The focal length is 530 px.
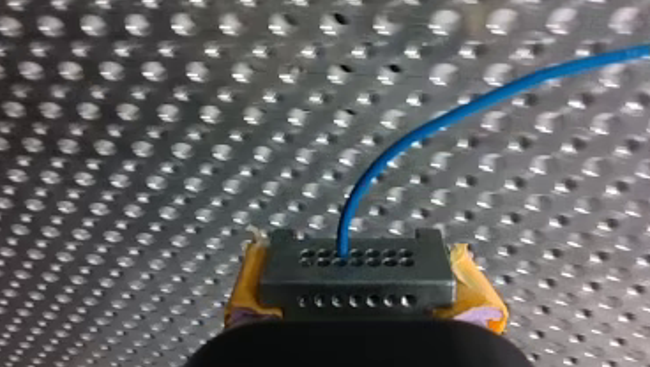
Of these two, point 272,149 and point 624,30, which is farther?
point 272,149

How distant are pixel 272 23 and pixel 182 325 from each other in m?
0.218

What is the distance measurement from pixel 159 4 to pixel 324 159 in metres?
0.091

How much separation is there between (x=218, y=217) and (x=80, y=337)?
18.0 cm

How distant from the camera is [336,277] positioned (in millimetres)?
109

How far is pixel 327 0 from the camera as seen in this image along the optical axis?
193 millimetres

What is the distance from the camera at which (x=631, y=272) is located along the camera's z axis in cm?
23.9

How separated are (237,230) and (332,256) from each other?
168mm

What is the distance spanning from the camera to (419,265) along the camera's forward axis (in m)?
0.112

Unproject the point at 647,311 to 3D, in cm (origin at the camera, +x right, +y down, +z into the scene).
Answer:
(15.6, 6.2, 25.1)

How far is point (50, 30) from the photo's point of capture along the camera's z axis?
228mm

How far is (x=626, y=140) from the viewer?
201 mm

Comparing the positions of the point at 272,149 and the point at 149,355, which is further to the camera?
the point at 149,355

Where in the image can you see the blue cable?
[500, 94]

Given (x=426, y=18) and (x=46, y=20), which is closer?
(x=426, y=18)

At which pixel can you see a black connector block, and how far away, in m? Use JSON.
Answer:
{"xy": [359, 270], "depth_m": 0.111}

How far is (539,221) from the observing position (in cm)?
23.3

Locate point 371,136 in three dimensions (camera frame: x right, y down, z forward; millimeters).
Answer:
(20, -20, 226)

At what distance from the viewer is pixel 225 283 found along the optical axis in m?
0.308
